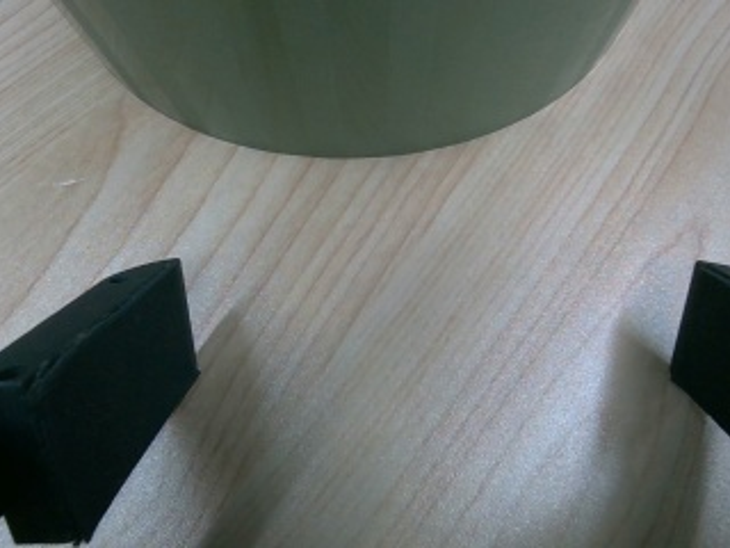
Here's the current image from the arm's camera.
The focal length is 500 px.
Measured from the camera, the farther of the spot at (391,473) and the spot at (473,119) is the spot at (473,119).
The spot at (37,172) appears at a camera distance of twelve centimetres.
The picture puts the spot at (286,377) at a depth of ten centimetres.
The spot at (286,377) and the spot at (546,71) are eight centimetres apart.
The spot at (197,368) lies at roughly ten centimetres from the camera.
